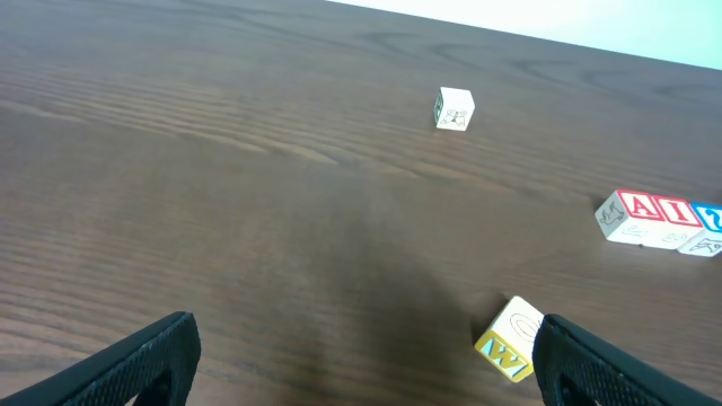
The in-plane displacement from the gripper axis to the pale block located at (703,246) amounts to 27.1cm to the right and 8.6cm down.
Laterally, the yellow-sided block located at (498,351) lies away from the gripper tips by 7.6cm to the right.
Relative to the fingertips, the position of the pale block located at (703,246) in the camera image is higher.
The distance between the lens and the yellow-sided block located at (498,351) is 20.6cm.
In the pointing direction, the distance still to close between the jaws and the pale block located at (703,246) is 17.5cm.
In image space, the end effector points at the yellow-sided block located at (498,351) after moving down.
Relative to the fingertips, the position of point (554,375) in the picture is lower.
